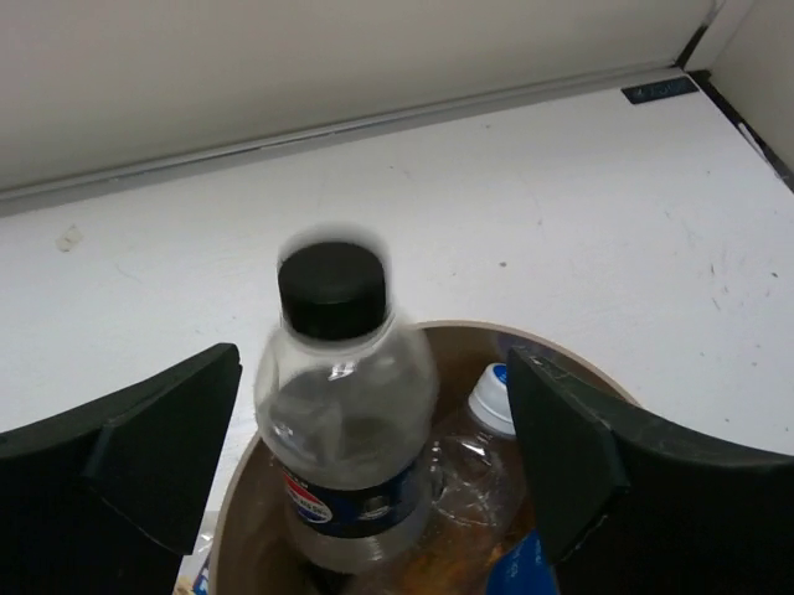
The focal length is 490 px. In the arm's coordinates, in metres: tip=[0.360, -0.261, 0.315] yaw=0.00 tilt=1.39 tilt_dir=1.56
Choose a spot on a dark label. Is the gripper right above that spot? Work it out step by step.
Dark label: at (338, 513)
Spot straight below the gripper: (359, 493)
Gap right in the picture ~ -0.009 m
Gap up in the picture ~ -0.039 m
Picture right, in the arm's axes = (cos(yaw), sin(yaw)) = (cos(0.00), sin(0.00)) = (1.000, 0.000)
Picture up, in the arm's axes = (-sin(yaw), cos(yaw)) = (0.000, 1.000)
Move = gap right * picture right + gap up * picture up = -0.009 * (1.000, 0.000) + (-0.039) * (0.000, 1.000) = (-0.009, -0.039) m
New position = tip + move = (0.360, -0.261) + (-0.009, -0.039) = (0.351, -0.300) m
Length of the move = sqrt((-0.009)**2 + (-0.039)**2) = 0.040 m
Lined up (within 0.02 m)? 0.040 >= 0.02, so no
